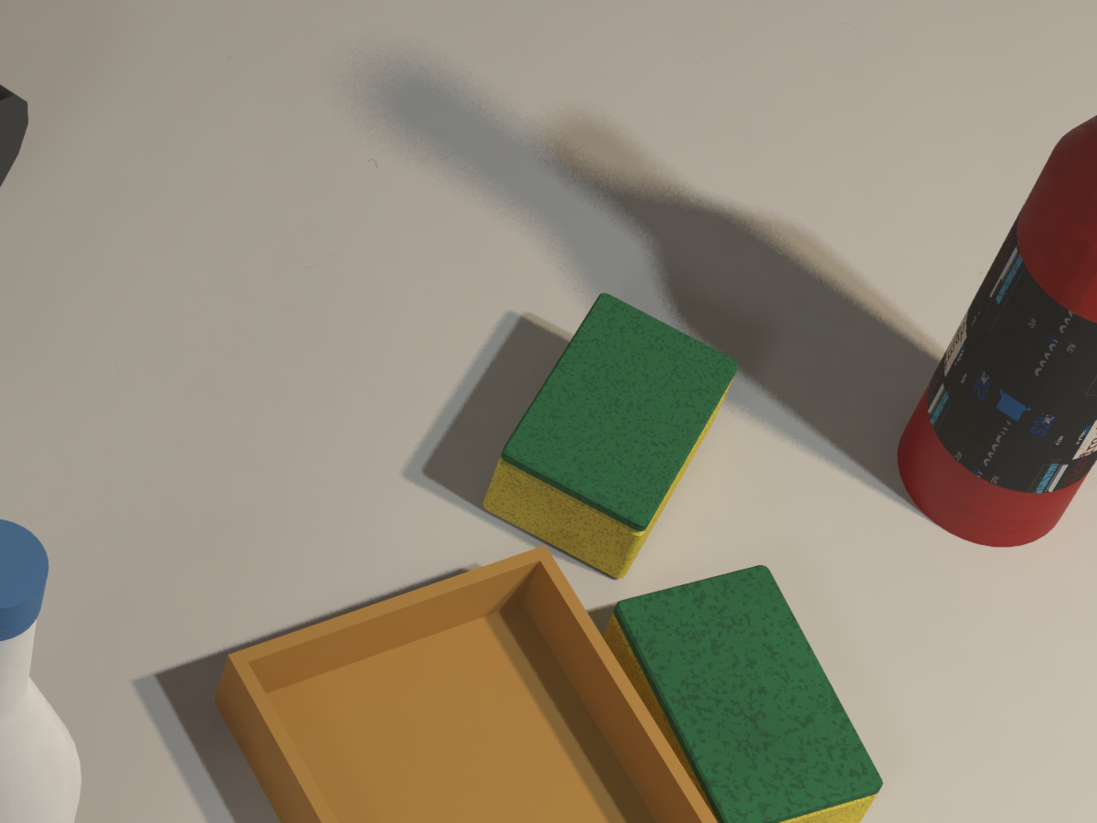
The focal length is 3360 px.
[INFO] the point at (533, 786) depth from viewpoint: 1.3 m.
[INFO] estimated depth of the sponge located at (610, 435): 1.3 m.
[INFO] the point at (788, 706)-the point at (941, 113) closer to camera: The point at (788, 706).
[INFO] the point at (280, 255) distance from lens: 1.4 m.
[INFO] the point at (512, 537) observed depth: 1.4 m.
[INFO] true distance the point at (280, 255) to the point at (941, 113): 0.3 m.
